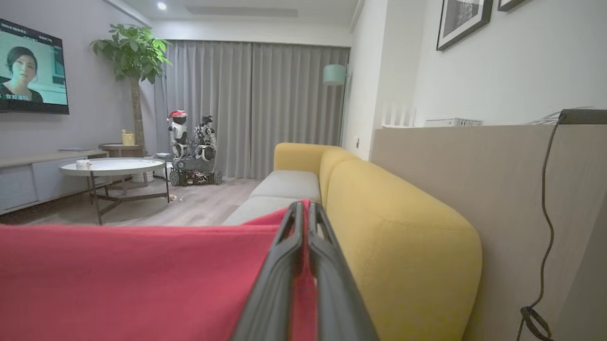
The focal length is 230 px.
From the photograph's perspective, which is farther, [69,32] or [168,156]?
[168,156]

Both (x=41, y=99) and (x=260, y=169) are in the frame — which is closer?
(x=41, y=99)

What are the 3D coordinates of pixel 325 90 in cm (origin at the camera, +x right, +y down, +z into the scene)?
(31.8, -149.5, 351.0)

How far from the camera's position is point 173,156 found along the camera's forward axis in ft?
11.07

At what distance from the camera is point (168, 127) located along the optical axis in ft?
11.42

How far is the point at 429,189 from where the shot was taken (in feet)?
2.82

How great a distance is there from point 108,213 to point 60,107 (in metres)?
1.19

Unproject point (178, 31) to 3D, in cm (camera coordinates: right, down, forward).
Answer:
(-183.2, -231.1, 335.1)

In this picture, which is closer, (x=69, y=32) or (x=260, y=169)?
(x=69, y=32)

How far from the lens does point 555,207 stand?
1.302 ft

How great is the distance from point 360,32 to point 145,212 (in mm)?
2911

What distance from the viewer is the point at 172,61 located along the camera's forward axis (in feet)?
11.41

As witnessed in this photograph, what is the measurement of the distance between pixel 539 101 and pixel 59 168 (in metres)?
2.85

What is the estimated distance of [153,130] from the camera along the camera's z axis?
11.901 feet

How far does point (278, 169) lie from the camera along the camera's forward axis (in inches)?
115.02

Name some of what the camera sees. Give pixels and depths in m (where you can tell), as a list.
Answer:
- wall TV [31, 71]
- yellow backrest [403, 227]: 0.544 m
- white wall [497, 71]: 0.913 m

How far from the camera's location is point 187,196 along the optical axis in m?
2.73

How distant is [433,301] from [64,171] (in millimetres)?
2482
